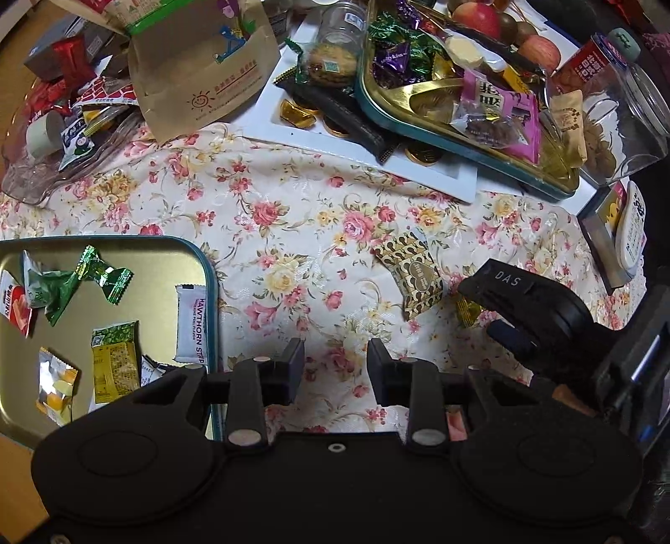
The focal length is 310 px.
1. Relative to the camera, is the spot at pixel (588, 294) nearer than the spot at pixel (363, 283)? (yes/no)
No
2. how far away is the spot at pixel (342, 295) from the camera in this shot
About 26.4 cm
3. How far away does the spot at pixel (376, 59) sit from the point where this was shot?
About 23.0 cm
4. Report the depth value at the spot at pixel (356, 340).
About 26.0 cm
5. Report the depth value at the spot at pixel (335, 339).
About 25.7 cm
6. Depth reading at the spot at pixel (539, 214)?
About 28.6 cm
